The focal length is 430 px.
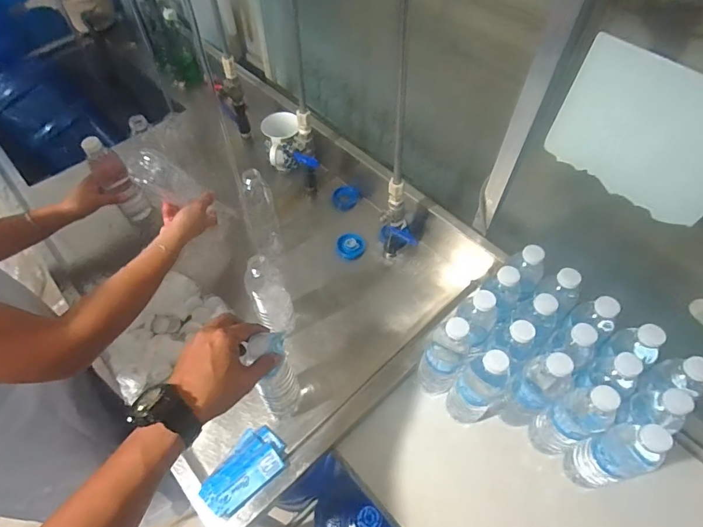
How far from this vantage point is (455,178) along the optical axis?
904 millimetres

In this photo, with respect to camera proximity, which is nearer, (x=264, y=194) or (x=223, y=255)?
(x=264, y=194)

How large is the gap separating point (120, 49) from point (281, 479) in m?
1.52

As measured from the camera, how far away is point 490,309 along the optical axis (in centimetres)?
65.2

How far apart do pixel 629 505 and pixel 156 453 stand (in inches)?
29.06

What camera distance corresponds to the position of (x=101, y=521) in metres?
0.37

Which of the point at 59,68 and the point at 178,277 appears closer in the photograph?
the point at 178,277

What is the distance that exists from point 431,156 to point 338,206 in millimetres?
238

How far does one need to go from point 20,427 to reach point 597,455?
0.88 meters

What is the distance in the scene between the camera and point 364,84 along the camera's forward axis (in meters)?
0.94

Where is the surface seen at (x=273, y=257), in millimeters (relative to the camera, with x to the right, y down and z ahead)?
(-166, -13, 915)

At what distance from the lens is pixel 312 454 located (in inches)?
26.89

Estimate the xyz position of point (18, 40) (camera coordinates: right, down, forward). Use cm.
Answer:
(-104.7, -70.1, 132.3)

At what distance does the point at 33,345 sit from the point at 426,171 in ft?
2.49

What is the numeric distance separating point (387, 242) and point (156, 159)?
17.70 inches

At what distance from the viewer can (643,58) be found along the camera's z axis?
497mm

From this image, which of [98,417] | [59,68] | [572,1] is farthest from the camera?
[59,68]

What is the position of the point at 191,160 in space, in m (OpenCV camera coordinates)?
(-0.345, -0.221, 0.917)

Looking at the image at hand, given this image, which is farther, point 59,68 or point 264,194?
point 59,68

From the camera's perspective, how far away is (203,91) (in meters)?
1.32

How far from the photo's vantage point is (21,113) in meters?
1.14

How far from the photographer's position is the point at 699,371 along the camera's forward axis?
0.61m

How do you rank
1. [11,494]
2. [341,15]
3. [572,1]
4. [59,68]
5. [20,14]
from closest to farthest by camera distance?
[572,1]
[11,494]
[341,15]
[59,68]
[20,14]
